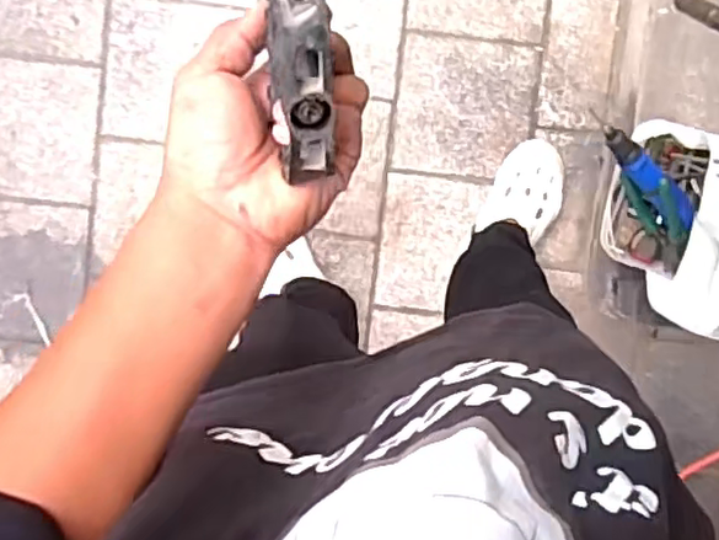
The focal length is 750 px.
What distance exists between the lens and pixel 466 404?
14.07 inches

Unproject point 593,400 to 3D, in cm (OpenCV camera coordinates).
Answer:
(12.6, 6.8, 39.9)

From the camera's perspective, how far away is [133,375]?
1.234 ft

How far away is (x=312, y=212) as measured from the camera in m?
0.403

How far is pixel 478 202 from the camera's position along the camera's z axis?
1.301 meters

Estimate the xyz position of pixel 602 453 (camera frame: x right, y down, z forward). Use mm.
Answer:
(124, 90, 381)

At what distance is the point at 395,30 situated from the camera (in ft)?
4.099

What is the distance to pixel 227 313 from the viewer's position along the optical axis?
39.7cm

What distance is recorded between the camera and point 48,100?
1.343 metres

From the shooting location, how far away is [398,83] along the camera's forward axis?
4.190ft

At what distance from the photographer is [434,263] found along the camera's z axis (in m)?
1.352

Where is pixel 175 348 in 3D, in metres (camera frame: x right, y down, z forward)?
(-0.083, 0.033, 0.385)
